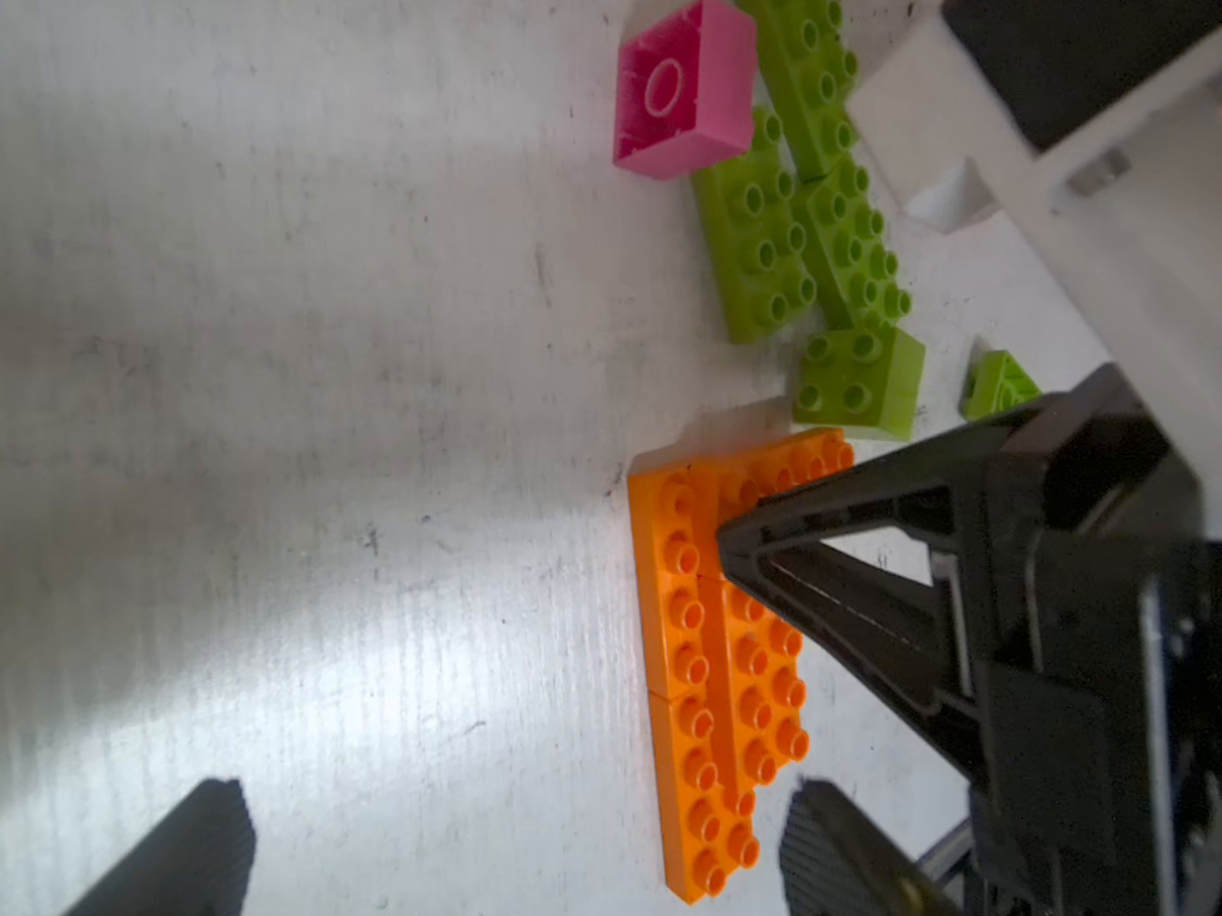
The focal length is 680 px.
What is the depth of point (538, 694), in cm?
18.3
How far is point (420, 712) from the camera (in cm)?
16.4
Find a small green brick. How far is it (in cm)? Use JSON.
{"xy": [754, 235], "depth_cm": 20.8}
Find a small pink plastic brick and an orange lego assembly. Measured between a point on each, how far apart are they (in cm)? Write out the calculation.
Small pink plastic brick: pixel (686, 67), depth ~ 17.0 cm
Orange lego assembly: pixel (719, 651), depth ~ 19.9 cm
Gap in the image plane ~ 14.7 cm
Depth gap = 19.9 - 17.0 = 2.9 cm
Total distance = sqrt(gap in the image plane**2 + depth gap**2) = sqrt(14.7**2 + 2.9**2) = 15.0 cm
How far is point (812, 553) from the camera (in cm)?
18.2
